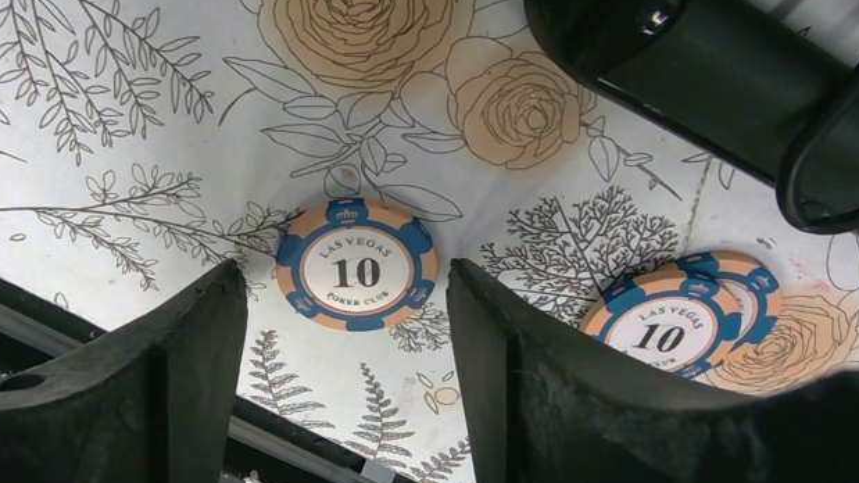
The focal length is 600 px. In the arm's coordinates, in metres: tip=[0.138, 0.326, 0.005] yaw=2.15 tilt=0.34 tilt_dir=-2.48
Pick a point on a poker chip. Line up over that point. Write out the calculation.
Poker chip: pixel (358, 257)
Spot straight below the gripper: (346, 271)
Gap right in the picture ≈ 0.003 m
Gap up in the picture ≈ 0.005 m
Picture right, in the arm's axes = (cos(yaw), sin(yaw)) = (cos(2.15), sin(2.15)) = (-0.547, 0.837)
Picture up, in the arm's axes = (-sin(yaw), cos(yaw)) = (-0.837, -0.547)
Move = gap right × picture right + gap up × picture up = 0.003 × (-0.547, 0.837) + 0.005 × (-0.837, -0.547) = (-0.006, 0.000) m
Goal = tip + move = (0.138, 0.326) + (-0.006, 0.000) = (0.132, 0.326) m
Distance to move = √((-0.006)² + 0.000²) = 0.006 m
Lined up before the move (within 0.02 m)? 0.006 < 0.02, so yes
